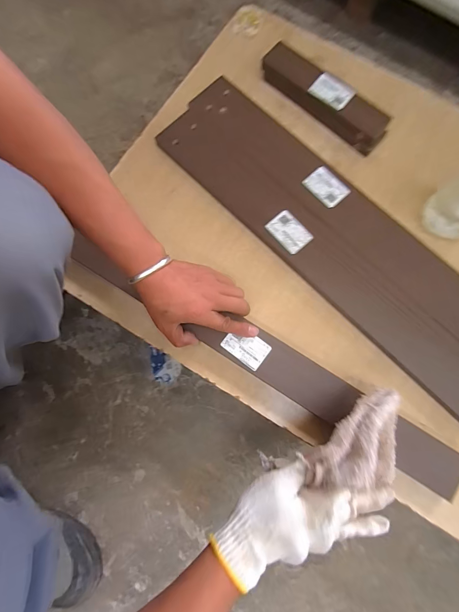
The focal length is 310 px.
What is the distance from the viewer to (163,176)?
0.500 m

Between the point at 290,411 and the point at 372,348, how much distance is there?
14.8cm

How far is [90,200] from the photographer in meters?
0.330

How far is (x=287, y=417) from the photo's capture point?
0.404m

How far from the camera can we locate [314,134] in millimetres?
502

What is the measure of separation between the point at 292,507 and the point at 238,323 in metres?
0.221

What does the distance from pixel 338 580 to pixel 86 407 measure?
1.628 feet

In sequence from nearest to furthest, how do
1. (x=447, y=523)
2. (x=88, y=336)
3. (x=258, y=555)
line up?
(x=258, y=555), (x=447, y=523), (x=88, y=336)

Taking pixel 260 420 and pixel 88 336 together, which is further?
pixel 88 336

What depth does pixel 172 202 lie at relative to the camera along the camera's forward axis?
492mm

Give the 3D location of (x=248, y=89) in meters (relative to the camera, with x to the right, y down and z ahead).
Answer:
(0.036, -0.366, 0.540)

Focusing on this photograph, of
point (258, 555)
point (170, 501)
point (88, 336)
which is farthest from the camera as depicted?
point (88, 336)

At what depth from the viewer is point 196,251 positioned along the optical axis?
47.8cm

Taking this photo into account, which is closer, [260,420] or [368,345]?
[368,345]

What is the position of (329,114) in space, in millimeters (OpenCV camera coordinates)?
(161, -300, 488)

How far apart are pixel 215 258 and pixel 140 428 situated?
0.315 meters

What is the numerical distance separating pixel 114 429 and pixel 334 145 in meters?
0.598

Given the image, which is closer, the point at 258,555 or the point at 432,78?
the point at 258,555

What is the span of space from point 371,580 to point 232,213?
1.996 feet

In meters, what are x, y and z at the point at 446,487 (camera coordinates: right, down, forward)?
(0.279, 0.233, 0.361)

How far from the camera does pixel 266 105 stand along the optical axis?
1.738 feet

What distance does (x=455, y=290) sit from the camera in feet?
1.306

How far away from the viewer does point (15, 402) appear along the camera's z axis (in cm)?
53.6
